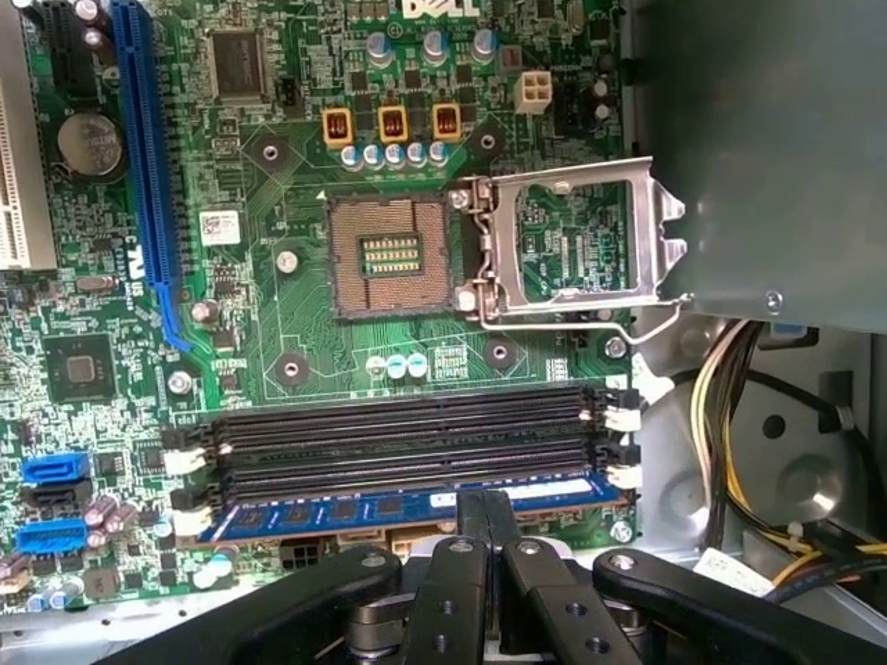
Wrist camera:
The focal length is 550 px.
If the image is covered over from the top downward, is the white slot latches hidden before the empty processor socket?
no
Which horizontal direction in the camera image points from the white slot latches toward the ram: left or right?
left
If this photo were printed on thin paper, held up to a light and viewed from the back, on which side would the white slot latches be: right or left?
left
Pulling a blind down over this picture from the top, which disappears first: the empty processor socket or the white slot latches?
the empty processor socket
